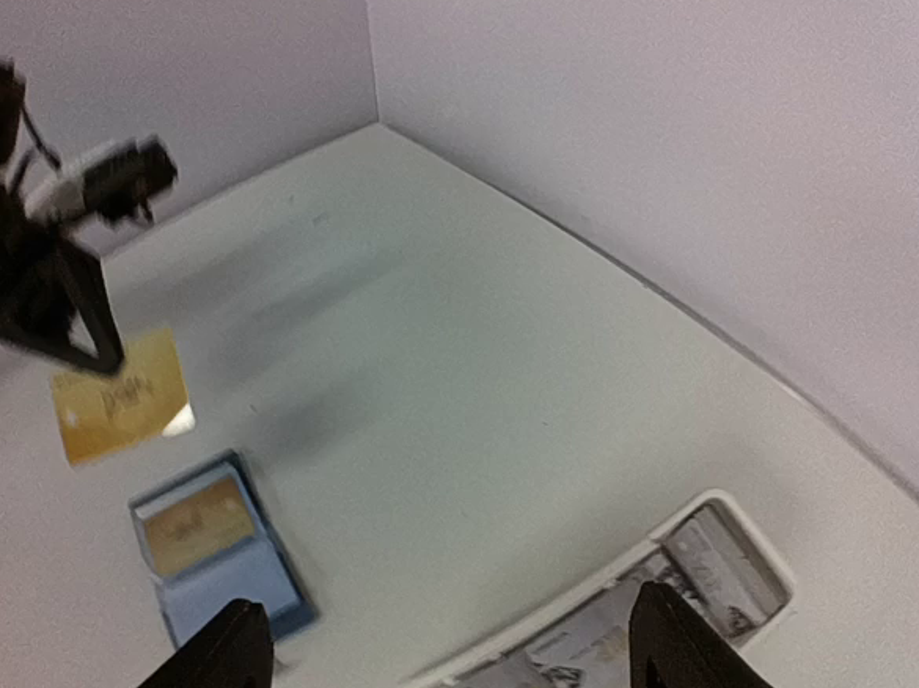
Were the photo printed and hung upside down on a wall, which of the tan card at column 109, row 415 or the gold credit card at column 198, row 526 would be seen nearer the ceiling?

the gold credit card

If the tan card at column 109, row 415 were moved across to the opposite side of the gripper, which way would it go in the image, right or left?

right

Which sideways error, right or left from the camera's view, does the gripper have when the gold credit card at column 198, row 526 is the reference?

right

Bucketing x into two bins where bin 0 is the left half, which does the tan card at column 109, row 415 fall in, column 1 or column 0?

column 0

